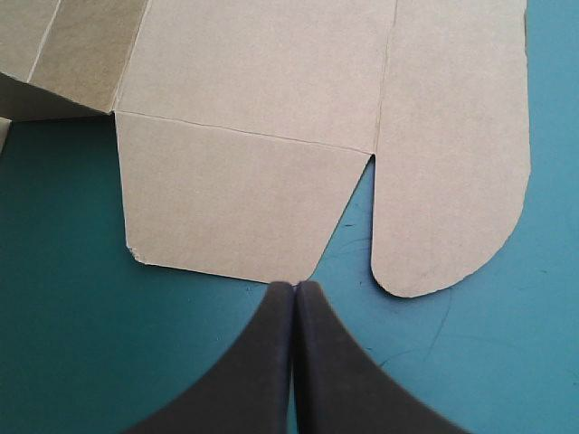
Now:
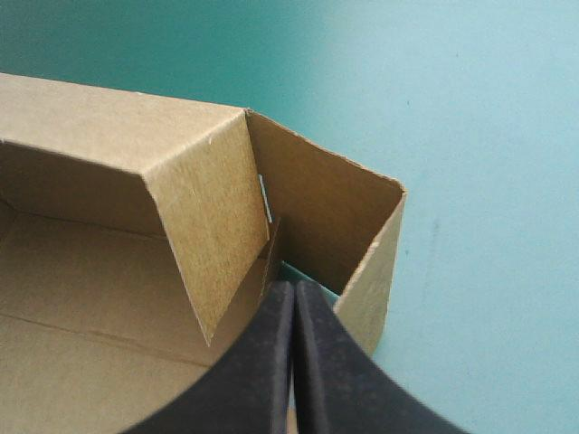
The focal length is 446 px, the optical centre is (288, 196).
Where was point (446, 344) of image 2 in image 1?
[452, 97]
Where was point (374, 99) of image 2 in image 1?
out of view
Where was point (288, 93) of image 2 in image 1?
out of view
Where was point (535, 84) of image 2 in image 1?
out of view
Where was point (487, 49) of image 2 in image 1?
out of view
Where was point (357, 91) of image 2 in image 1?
out of view
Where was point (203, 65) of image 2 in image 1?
out of view
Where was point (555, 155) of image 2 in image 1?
out of view
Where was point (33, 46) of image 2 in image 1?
out of view
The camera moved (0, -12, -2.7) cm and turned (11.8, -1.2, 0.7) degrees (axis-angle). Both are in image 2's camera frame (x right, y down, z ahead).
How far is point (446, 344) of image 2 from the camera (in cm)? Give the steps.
In image 1: (452, 97)
Lens distortion: small
Without the rotation = (452, 97) rotated by (-11.8, 1.2, -0.7) degrees = (458, 188)
Disparity in y = 188 - 344 = -156 px
Pixels from centre = 188 - 196 = -8 px
Depth = (focal length * move down - pixels from centre * move ahead) / disparity = (446 * (-12) - (-8) * (-2.7)) / (-156) = (-5352 - 21.6) / (-156) = -5373.6 / (-156) = 34.4 cm
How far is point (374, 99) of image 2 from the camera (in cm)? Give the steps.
In image 1: out of view, so can't triangulate
Depth ~ 48.1 cm
